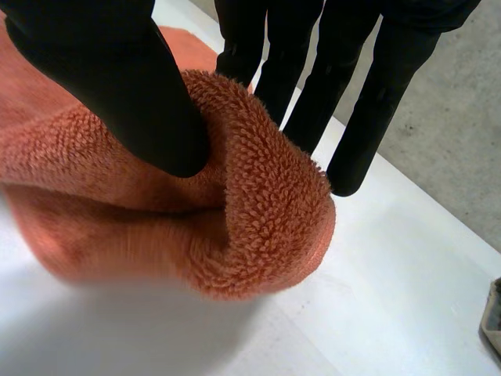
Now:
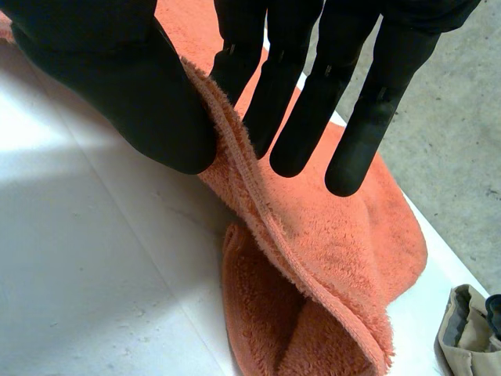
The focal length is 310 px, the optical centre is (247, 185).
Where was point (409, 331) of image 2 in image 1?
[453, 322]
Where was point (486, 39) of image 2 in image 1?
[480, 52]
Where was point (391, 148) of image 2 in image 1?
[412, 159]
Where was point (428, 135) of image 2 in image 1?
[444, 142]
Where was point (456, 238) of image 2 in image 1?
[491, 233]
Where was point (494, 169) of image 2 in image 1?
out of view
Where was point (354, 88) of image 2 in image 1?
hidden
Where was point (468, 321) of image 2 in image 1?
out of view
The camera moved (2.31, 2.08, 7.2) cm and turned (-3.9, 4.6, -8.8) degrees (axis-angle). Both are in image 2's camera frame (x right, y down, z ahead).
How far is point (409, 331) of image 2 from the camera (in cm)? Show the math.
Match in image 1: (453, 322)
Lens distortion: small
Corrected for the turn = (453, 322) rotated by (3.9, -4.6, 8.8) degrees = (394, 318)
Shift in x = 394 - 409 = -15 px
Pixels from centre = 394 - 247 = 147 px
Depth = (focal length · move right - pixels from centre · move ahead) / shift = (310 · 2.31 - 147 · 7.2) / (-15) = (716.1 - 1058.4) / (-15) = -342.3 / (-15) = 22.8 cm
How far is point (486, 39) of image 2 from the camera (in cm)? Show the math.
Match in image 1: (480, 52)
Lens distortion: small
Corrected for the turn = (480, 52) rotated by (3.9, -4.6, 8.8) degrees = (467, 70)
Shift in y = 70 - 39 = 31 px
Pixels from centre = 70 - 185 = -115 px
Depth = (focal length · move down - pixels from centre · move ahead) / shift = (310 · 2.08 - (-115) · 7.2) / 31 = (644.8 - (-828)) / 31 = 1472.8 / 31 = 47.5 cm
